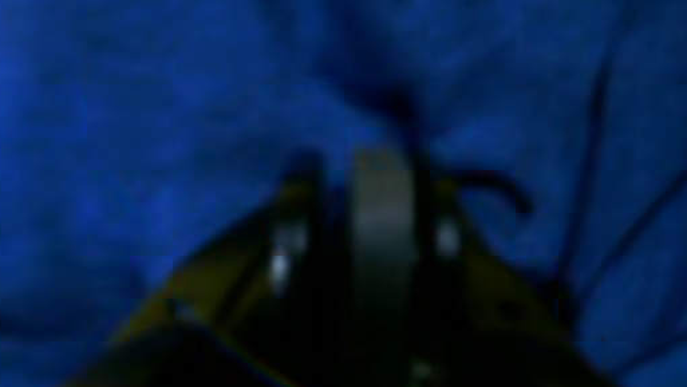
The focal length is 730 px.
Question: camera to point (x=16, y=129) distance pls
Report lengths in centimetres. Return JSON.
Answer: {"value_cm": 15.0}

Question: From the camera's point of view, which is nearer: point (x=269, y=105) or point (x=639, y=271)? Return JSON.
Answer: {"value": "point (x=639, y=271)"}

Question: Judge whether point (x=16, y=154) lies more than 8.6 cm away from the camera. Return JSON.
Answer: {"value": true}

